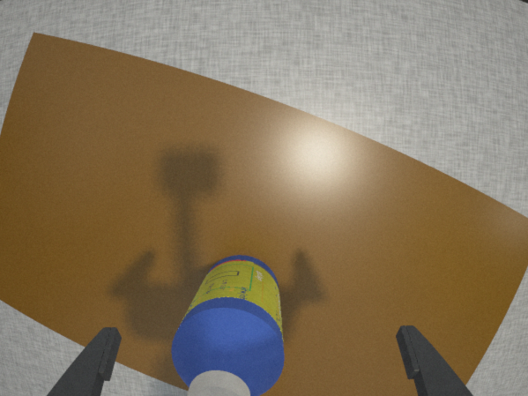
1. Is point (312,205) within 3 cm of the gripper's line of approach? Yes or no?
no
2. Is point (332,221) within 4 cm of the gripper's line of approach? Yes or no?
no
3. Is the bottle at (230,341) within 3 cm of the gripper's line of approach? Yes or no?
no
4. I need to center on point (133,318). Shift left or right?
Left, that's it.
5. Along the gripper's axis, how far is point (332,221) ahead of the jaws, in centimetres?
I'd say 15.5 cm.
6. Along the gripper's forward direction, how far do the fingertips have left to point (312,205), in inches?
I'd say 6.4 in.
